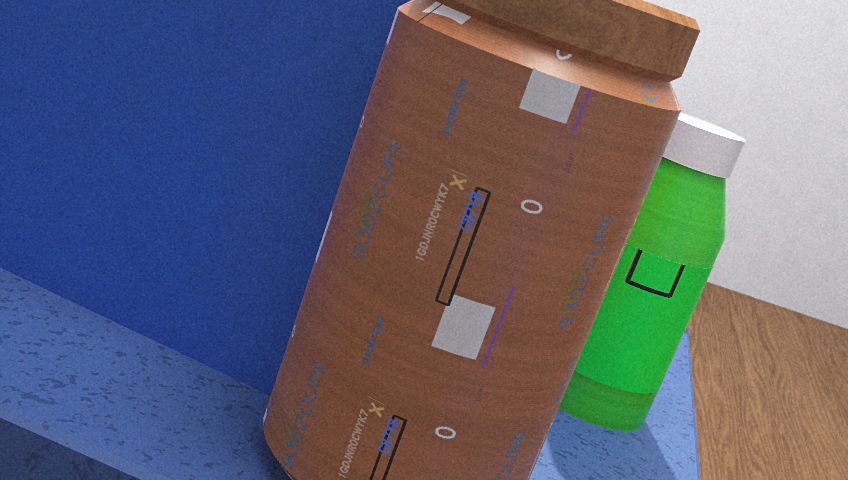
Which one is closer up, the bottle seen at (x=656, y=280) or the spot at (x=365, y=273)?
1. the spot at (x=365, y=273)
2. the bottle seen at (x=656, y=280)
1. the spot at (x=365, y=273)
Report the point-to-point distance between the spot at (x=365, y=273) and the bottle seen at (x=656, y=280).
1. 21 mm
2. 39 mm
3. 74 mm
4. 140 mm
4. 140 mm
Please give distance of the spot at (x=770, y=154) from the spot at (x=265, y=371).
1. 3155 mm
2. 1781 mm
1. 3155 mm
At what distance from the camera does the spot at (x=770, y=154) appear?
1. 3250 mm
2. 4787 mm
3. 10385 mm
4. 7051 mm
1. 3250 mm
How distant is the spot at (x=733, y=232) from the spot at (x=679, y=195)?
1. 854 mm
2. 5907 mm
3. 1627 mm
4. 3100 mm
4. 3100 mm
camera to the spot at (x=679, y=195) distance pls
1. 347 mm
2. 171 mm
1. 347 mm
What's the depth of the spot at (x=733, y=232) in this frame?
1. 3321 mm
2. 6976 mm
1. 3321 mm
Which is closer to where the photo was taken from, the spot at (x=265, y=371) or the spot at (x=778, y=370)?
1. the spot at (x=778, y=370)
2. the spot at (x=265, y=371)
2. the spot at (x=265, y=371)
